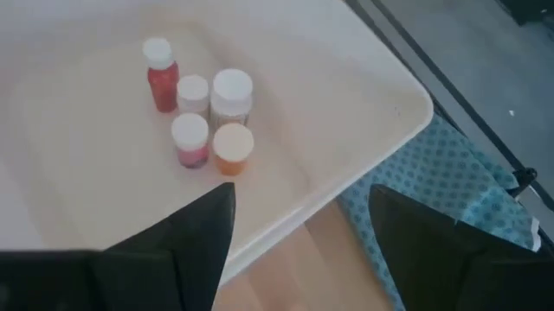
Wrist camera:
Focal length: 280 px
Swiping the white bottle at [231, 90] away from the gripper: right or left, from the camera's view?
left
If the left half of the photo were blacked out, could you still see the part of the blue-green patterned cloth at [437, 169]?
yes
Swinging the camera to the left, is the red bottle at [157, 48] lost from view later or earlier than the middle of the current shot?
later
